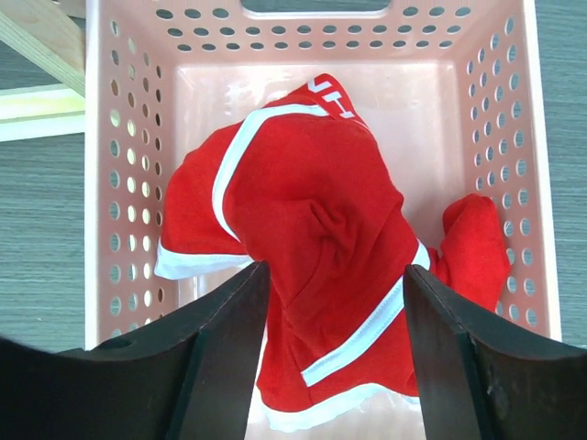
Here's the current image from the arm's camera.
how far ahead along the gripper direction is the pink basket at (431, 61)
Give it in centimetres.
around 17.5 cm
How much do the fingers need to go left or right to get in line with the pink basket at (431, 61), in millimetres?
right by 65 mm
